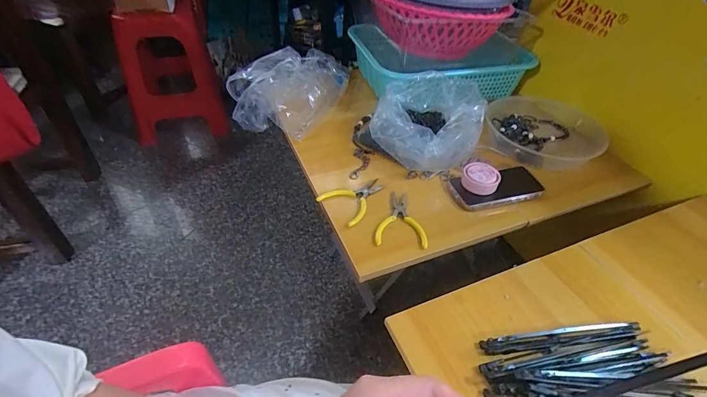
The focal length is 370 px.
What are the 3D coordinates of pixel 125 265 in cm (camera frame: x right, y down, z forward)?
(-65.1, 19.1, 105.5)

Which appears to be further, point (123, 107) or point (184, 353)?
point (123, 107)

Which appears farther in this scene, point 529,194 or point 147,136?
point 147,136

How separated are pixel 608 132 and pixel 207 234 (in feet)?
3.51

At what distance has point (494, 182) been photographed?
0.59m

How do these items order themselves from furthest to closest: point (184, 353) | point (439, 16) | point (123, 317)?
point (123, 317) > point (439, 16) > point (184, 353)

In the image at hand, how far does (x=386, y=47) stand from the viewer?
3.067ft

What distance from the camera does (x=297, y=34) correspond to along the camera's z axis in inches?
71.68

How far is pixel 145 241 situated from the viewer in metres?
1.12

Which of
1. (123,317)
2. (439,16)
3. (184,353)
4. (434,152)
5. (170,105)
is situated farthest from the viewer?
(170,105)

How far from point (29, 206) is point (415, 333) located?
1073mm

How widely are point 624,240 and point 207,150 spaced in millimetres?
1426

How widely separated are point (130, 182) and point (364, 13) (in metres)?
0.98

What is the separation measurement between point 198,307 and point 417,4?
884mm

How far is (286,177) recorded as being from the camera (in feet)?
4.48

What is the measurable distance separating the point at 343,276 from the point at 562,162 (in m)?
0.64

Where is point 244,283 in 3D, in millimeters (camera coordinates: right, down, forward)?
(-308, 239, 1038)

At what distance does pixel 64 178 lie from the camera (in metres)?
1.25

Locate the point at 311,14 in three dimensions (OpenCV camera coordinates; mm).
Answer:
(-202, -885, 1771)

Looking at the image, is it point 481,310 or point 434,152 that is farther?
point 434,152

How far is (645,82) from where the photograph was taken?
65.0 centimetres

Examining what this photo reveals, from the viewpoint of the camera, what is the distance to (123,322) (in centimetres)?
93.4

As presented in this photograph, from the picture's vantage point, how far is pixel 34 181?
1235 millimetres
